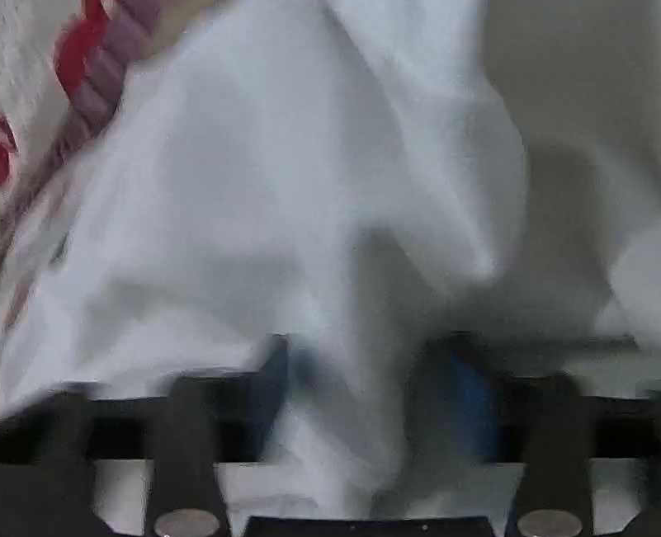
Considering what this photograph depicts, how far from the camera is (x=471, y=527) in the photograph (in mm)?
62

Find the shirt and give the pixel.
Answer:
[337,165]

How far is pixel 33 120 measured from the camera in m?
0.682

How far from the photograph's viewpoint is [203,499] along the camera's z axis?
6.7 centimetres

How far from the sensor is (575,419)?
0.084 m

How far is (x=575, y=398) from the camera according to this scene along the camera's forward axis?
0.296 ft

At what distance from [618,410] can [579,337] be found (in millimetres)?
55

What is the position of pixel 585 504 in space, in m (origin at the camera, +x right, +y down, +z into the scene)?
(0.028, 0.027, 0.062)

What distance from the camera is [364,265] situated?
0.121 metres

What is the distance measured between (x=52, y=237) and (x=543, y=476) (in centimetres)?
62.1

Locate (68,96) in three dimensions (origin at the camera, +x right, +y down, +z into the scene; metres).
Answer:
(-0.302, -0.190, 0.644)

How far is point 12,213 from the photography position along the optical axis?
2.705ft

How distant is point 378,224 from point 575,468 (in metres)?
0.063

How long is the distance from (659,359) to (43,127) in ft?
2.408

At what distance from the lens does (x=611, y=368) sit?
13.2 cm
